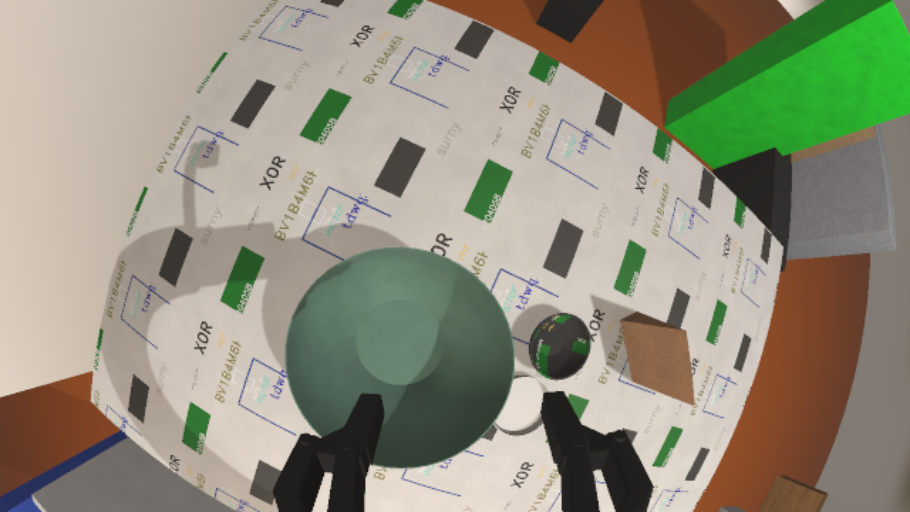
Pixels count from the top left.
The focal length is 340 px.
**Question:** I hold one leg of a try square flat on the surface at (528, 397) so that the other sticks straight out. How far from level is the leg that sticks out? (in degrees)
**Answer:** 90

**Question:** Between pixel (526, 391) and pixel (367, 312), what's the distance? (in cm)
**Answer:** 22

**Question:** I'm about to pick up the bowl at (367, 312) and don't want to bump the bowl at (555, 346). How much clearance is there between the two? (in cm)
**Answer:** 6

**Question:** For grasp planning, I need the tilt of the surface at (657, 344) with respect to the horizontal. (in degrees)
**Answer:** 90

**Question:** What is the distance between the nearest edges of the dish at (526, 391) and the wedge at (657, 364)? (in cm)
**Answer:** 13

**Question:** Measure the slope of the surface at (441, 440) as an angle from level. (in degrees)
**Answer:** 79

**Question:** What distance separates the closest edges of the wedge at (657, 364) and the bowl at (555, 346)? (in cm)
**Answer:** 7

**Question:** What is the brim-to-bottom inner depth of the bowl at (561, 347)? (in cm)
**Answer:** 3

